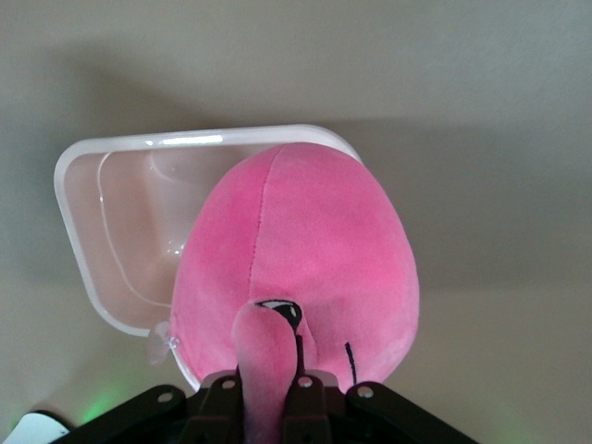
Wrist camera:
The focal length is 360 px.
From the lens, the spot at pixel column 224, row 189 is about 21 cm away.
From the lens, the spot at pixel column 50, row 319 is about 67 cm away.
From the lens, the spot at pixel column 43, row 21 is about 46 cm away.
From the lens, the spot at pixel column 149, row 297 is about 48 cm away.
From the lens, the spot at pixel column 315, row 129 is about 30 cm away.
